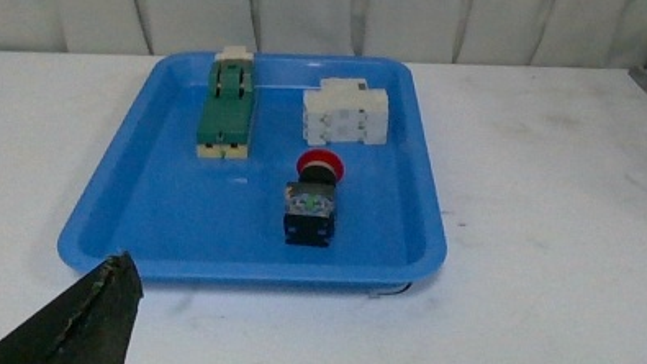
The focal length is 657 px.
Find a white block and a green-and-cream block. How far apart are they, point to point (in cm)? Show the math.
White block: pixel (346, 115), depth ≈ 58.9 cm
Green-and-cream block: pixel (225, 106), depth ≈ 60.3 cm
Difference in the image plane ≈ 11.2 cm
Depth difference = 60.3 − 58.9 = 1.4 cm
Straight-line distance = √(difference in the image plane² + depth difference²) = √(11.2² + 1.4²) = 11.3 cm
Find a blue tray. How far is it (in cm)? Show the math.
Location: (154, 199)
Opposite edges: (102, 160), (434, 177)
Apparent size = √((434 − 102)² + (177 − 160)²) = 332 px
True size ≈ 26.4 cm
Distance = focal length × true size / apparent size = 657 × 26.4 / 332 = 52.2 cm
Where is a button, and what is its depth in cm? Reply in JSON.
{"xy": [312, 199], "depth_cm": 47.5}
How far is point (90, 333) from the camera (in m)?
0.083
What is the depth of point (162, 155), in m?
0.580
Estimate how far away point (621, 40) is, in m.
0.726
